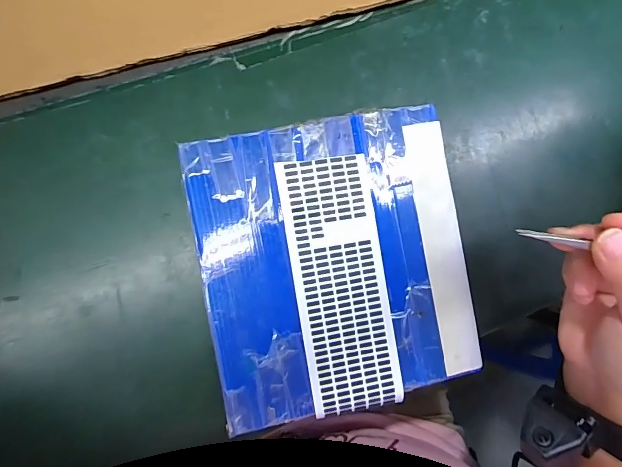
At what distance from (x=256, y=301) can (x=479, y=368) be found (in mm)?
177

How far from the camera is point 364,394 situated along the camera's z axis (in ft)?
0.91

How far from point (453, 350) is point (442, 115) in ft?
0.59

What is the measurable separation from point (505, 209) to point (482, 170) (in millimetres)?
38

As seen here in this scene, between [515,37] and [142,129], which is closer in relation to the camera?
[142,129]

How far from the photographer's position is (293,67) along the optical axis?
0.28 metres

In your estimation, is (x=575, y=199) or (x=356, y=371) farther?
(x=575, y=199)

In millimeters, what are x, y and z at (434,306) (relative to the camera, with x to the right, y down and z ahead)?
(93, 55, 287)

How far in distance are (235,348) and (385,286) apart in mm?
114

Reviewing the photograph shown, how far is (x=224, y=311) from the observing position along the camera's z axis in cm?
27.3

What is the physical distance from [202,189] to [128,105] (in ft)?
0.24

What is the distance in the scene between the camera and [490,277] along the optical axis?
0.30 metres

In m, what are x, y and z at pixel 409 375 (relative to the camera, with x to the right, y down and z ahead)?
(0.074, 0.106, 0.285)

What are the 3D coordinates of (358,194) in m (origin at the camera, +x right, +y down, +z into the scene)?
(0.034, -0.028, 0.277)

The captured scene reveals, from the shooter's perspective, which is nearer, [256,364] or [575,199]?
[256,364]

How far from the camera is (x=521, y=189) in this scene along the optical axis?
30.4 centimetres

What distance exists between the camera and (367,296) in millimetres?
279

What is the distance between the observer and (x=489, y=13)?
299 millimetres

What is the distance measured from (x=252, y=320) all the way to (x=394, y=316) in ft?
0.34

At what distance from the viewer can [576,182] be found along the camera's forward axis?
305mm

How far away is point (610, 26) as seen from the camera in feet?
1.03
